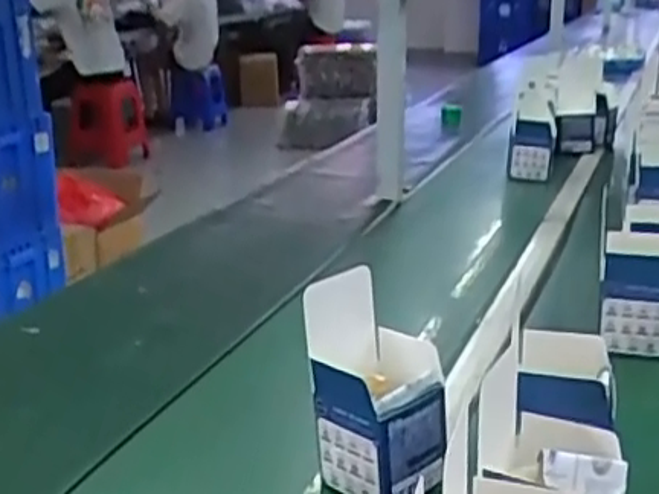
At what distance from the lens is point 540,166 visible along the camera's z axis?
180.9cm

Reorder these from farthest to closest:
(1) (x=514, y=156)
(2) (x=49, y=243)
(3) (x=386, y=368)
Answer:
(2) (x=49, y=243)
(1) (x=514, y=156)
(3) (x=386, y=368)

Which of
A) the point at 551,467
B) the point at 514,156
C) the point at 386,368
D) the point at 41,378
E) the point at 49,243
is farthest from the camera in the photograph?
the point at 49,243

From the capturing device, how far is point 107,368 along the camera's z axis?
42.22 inches

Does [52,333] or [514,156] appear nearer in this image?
[52,333]

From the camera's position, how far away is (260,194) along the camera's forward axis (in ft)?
5.14

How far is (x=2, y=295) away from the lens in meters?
2.46

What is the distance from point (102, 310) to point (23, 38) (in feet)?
4.82

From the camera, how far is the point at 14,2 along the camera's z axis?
7.732 ft

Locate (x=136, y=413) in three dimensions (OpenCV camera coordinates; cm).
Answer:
(-24.1, 20.9, 109.6)

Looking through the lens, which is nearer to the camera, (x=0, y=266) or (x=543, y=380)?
(x=543, y=380)

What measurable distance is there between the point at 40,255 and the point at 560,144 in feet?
4.88

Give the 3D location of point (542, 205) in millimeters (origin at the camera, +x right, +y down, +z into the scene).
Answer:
(440, -87, 1837)

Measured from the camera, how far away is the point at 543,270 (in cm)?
148.9

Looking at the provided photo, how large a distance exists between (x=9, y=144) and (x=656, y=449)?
1.84 meters

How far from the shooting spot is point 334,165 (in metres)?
1.89

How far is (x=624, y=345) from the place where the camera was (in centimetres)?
102.0

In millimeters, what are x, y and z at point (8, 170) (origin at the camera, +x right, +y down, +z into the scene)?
(-866, -208, 2358)

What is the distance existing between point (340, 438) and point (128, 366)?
16.78 inches

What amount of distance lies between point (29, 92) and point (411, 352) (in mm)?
1844

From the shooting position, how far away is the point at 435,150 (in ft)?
6.87

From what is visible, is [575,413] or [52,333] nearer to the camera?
[575,413]

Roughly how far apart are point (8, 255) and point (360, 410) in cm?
198.0
